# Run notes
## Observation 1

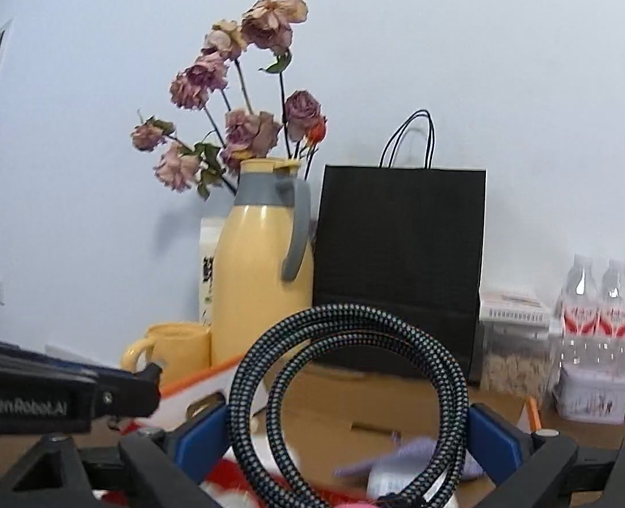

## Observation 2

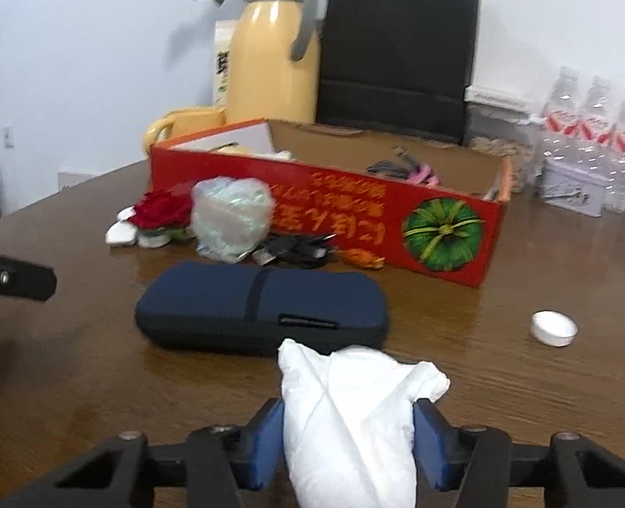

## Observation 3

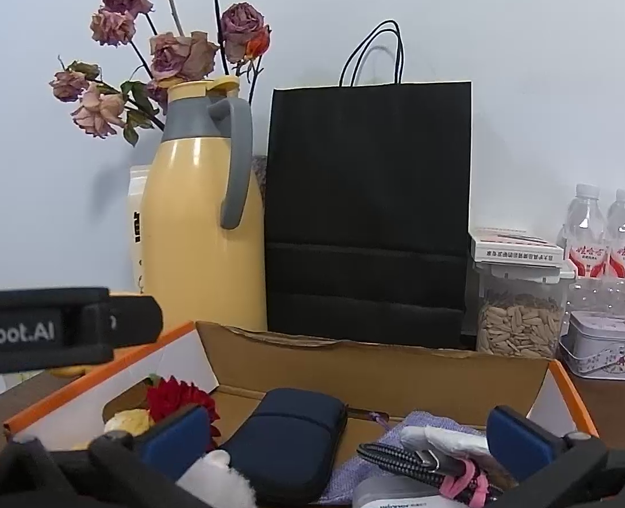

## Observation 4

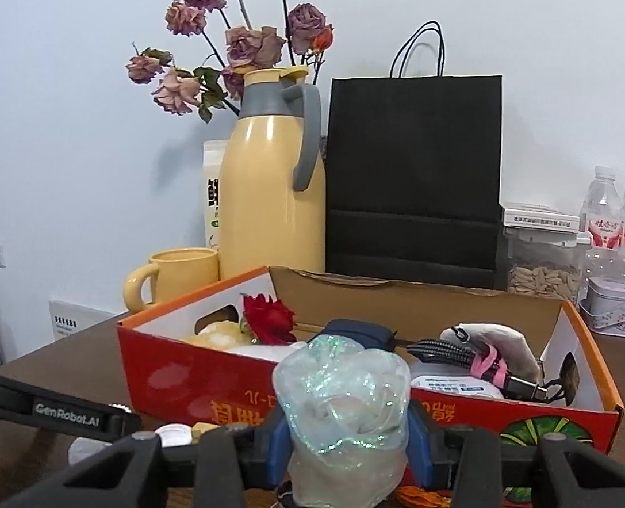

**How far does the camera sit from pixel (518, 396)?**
9.5 in

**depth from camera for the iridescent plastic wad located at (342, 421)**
4.6 in

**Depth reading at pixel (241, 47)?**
20.8 in

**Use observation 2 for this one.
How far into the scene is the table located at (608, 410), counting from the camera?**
7.4 in

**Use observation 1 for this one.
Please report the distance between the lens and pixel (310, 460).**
15.3 in

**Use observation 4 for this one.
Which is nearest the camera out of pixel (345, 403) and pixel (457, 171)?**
pixel (345, 403)

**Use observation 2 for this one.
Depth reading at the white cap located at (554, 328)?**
9.7 in

